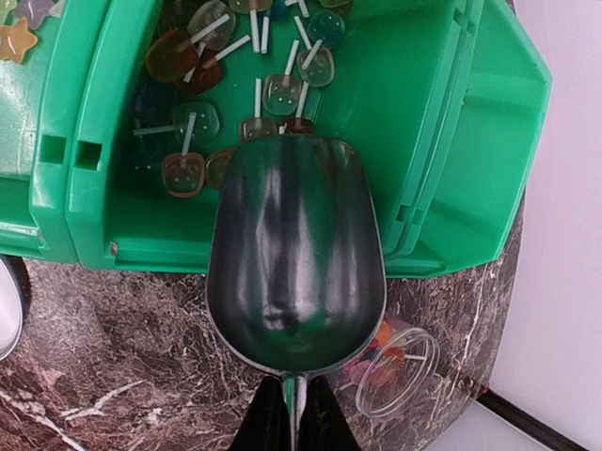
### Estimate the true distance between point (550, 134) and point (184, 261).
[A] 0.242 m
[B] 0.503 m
[B]

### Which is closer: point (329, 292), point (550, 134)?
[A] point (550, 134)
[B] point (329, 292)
[B]

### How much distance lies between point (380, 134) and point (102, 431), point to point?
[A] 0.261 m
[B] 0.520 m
[A]

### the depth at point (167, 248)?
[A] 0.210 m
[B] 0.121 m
[B]

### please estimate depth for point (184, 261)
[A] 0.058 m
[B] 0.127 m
[B]

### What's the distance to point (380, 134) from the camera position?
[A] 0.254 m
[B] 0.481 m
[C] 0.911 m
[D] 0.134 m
[D]

